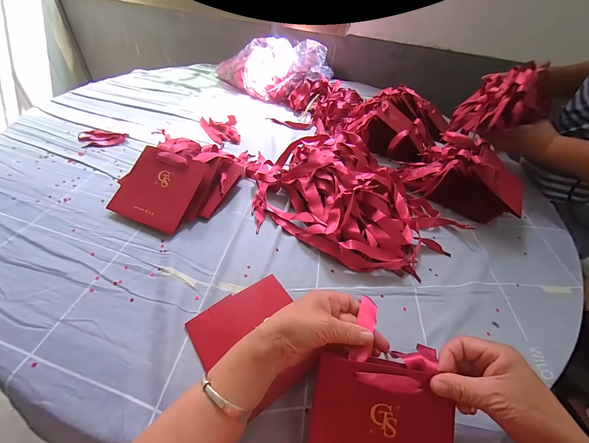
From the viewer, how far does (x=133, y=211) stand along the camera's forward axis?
450 mm

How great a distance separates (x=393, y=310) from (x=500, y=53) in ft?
3.950

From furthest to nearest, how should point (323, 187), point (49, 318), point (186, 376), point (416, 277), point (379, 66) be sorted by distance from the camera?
1. point (379, 66)
2. point (323, 187)
3. point (416, 277)
4. point (49, 318)
5. point (186, 376)

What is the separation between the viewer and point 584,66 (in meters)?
0.721

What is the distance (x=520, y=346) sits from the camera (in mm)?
375

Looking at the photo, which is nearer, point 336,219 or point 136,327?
point 136,327

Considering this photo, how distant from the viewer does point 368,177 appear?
51.6 centimetres

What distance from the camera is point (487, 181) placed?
525 millimetres

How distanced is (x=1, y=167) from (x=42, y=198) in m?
0.174

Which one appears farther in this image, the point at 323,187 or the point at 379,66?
the point at 379,66

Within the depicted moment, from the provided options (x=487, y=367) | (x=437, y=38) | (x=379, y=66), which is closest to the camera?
(x=487, y=367)

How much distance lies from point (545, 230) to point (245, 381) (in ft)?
2.391

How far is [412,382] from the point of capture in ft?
0.815

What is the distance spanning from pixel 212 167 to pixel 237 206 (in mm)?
88

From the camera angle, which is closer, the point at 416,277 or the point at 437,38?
the point at 416,277

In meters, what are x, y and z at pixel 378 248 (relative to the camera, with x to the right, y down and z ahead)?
(0.144, 0.047, 0.437)

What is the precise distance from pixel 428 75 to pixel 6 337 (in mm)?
1594

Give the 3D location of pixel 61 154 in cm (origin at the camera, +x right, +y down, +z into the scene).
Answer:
(-53.6, -15.5, 58.3)

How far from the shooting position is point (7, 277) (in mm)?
368

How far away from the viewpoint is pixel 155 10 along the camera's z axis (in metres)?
1.348

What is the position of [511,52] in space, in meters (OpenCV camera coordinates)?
(0.833, -0.646, 0.971)

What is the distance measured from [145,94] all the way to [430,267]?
100.1 centimetres

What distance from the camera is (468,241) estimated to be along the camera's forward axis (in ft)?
1.732
